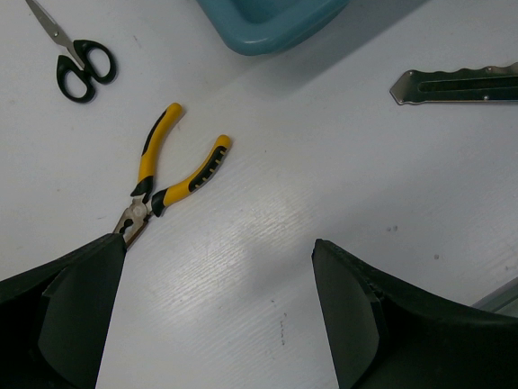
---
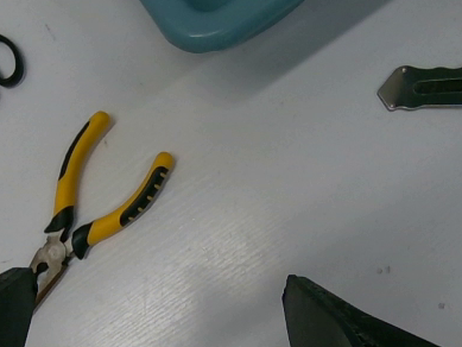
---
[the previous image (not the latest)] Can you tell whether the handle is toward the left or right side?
left
